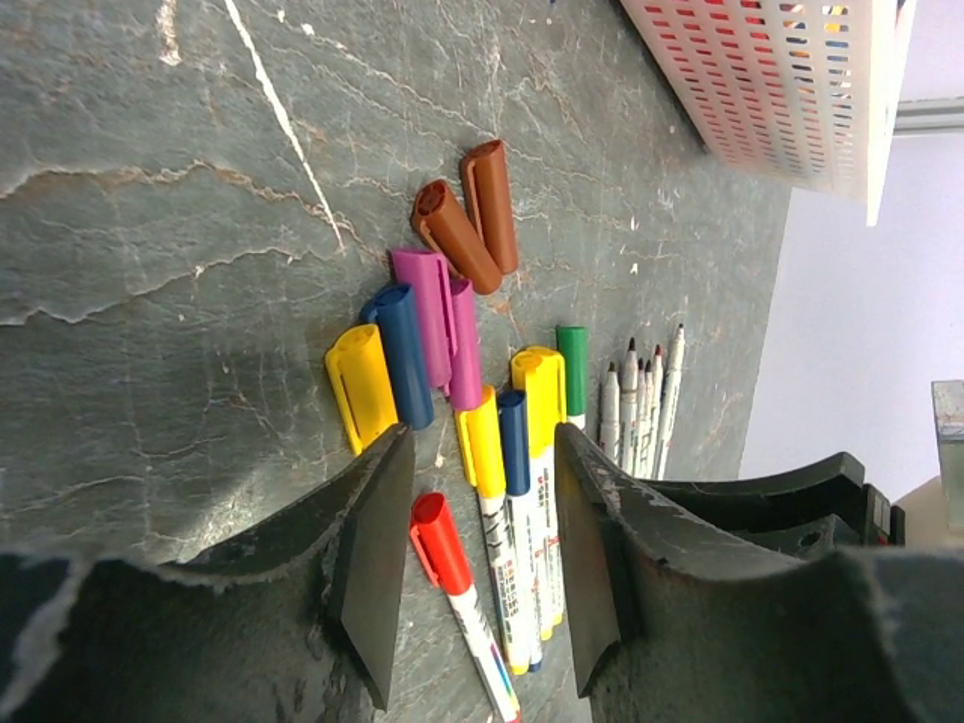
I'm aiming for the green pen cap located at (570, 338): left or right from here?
right
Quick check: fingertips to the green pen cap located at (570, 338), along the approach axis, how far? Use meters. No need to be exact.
0.08
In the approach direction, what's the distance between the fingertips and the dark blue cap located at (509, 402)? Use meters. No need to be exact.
0.05
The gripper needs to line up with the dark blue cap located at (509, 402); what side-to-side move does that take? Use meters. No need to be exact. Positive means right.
0.01
